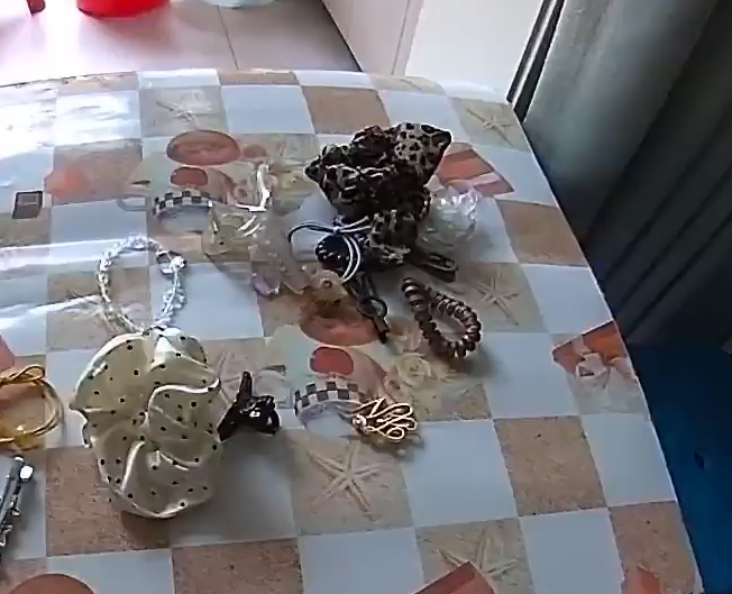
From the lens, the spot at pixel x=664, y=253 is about 672mm away.
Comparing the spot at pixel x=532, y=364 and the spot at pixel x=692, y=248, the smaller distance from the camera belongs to the spot at pixel x=532, y=364.
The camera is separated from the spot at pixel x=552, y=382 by 453mm.
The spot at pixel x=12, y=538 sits 306mm from the camera.
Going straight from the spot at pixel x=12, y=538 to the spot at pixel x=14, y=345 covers 125mm.
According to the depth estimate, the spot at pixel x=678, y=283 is 694mm from the camera.
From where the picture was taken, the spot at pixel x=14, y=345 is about 379mm away.
